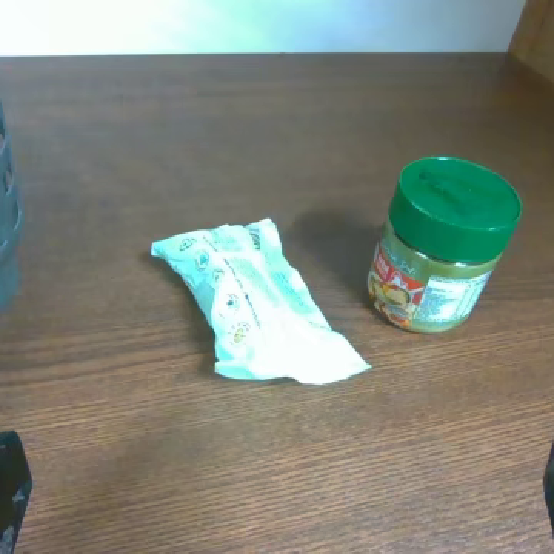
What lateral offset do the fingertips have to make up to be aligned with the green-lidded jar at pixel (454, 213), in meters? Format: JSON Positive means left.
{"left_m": -0.081}
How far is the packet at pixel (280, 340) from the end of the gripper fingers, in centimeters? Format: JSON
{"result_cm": 15.8}
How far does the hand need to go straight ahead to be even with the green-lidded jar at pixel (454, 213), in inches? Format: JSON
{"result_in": 6.7}
